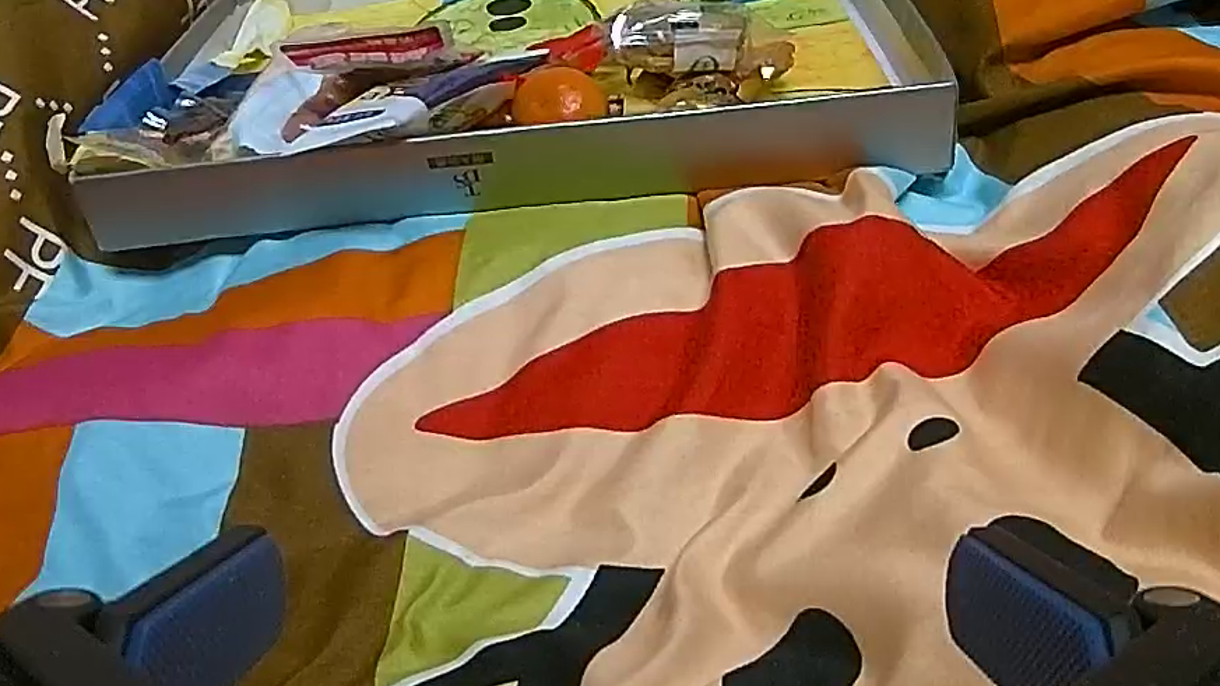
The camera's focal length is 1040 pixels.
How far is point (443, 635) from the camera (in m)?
0.255
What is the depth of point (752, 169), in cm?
36.9
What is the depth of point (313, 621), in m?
0.264
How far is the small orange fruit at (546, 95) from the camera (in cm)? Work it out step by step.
True size ~ 3.3 cm
Endpoints: (512, 97), (604, 92)
Size in the image = sqrt((604 - 512)**2 + (97 - 92)**2) = 92 px
Distance = focal length * true size / size in the image = 1040 * 3.3 / 92 = 37.3 cm
